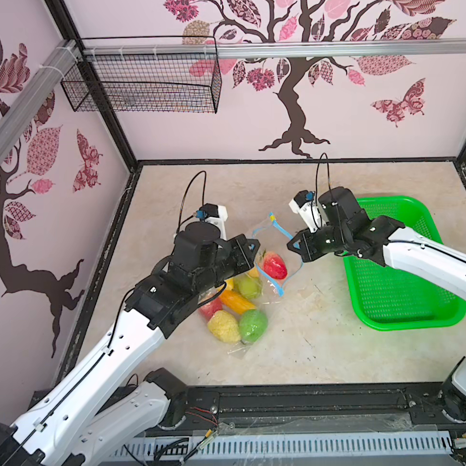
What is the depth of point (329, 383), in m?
0.797
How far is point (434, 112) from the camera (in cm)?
116.2
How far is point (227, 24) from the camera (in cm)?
91.0
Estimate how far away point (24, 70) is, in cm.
76.4
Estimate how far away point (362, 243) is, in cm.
61.5
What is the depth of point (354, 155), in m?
1.278
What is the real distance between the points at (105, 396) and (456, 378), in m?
0.587
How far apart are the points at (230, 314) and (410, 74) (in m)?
0.850
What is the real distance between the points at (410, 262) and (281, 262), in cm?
34.7
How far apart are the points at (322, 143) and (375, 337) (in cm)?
65.9
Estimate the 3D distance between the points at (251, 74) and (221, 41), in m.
0.129
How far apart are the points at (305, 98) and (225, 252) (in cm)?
63.8
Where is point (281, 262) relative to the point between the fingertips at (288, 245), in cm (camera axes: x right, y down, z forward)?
-1.7, 4.1, 0.8
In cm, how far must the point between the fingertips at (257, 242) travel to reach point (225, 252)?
11.6
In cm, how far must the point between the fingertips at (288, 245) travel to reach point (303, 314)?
20.6
